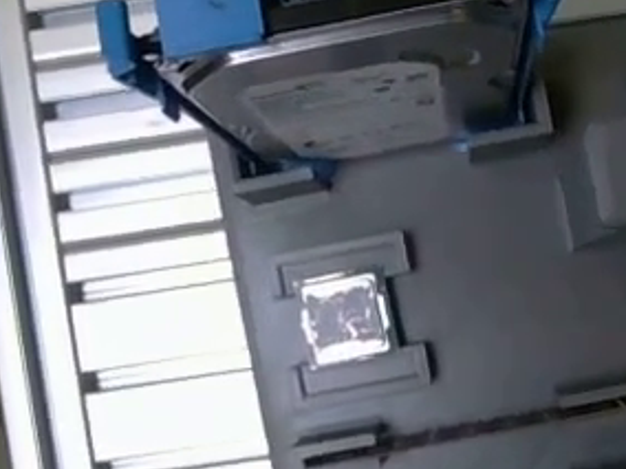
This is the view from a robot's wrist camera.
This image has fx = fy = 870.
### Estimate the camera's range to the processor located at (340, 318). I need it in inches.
14.1 inches

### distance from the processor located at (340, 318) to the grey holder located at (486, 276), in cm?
6.3 centimetres

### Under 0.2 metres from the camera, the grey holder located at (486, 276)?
no

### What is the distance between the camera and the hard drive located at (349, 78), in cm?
26.2 centimetres

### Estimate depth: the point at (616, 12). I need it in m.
0.364 metres

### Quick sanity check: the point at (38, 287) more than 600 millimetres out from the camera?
no

